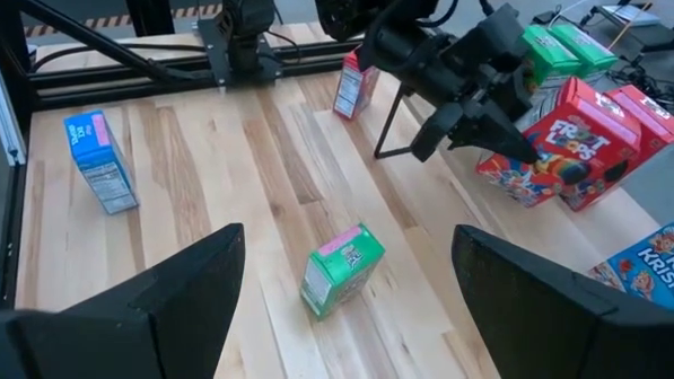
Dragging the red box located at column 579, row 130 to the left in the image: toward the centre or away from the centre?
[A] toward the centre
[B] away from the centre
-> A
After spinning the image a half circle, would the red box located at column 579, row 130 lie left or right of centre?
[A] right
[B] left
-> B
